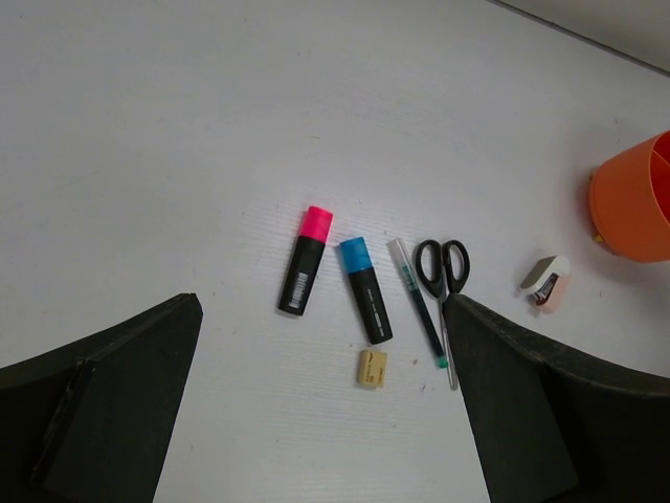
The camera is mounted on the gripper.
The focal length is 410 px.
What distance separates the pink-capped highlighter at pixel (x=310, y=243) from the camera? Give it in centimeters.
38.5 centimeters.
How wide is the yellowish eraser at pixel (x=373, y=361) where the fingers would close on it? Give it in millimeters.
24 millimeters.
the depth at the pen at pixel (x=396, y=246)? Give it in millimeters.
429 millimeters.
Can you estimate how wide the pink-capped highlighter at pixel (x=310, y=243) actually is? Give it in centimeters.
2.6 centimeters.
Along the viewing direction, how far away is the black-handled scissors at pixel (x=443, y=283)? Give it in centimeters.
43.4 centimeters.
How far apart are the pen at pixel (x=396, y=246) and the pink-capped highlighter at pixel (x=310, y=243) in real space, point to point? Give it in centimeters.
9.7 centimeters.
